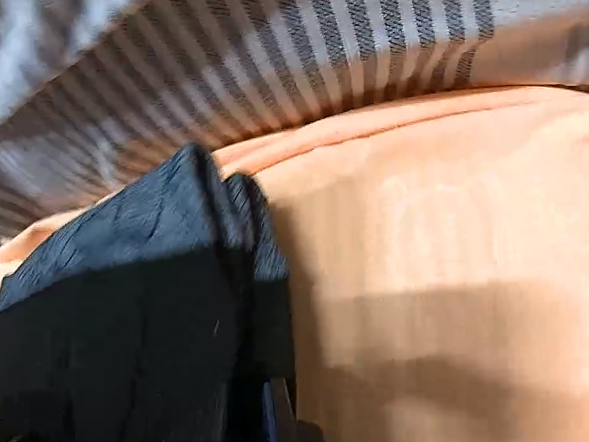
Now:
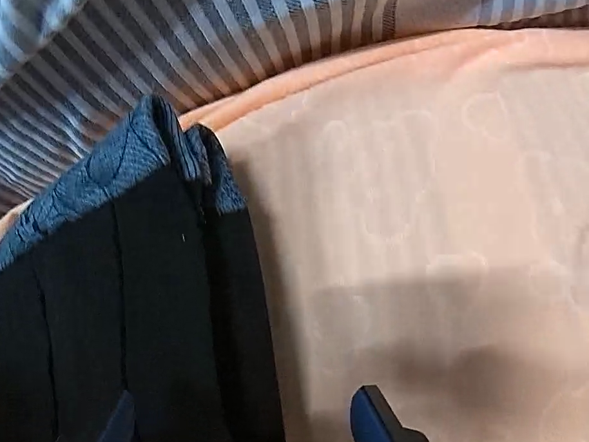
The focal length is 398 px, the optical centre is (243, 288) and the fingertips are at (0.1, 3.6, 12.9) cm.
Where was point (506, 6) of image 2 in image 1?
out of view
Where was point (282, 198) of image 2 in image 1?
[327, 257]
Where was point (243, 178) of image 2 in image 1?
[283, 227]
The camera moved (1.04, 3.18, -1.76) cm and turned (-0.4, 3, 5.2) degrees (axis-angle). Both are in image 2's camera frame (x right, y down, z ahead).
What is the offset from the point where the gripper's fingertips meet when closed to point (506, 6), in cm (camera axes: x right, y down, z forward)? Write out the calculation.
Match in image 1: out of view, so can't triangulate
Depth by eye ≈ 14.7 cm
Right of the camera ≈ 15.3 cm
Down from the camera ≈ -16.5 cm
From the fingertips = (right, down, depth) - fingertips = (15.3, -16.5, 14.7) - (0.1, 3.6, 12.9) = (15.2, -20.1, 1.8) cm
Between the fingers? no
